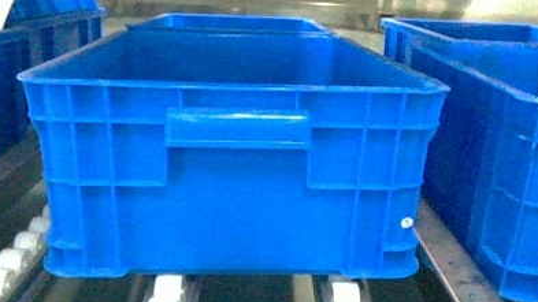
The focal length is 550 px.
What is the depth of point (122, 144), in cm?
40.5
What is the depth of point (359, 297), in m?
0.465
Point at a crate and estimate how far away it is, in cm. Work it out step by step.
Location: (232, 151)
Edges: (40, 146), (427, 146)
Span in the image = 427 - 40 = 387 px
Actual span ≈ 29.2 cm
Distance from the camera = focal length * actual span / span in the image = 550 * 29.2 / 387 = 41.5 cm
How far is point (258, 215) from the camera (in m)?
0.437
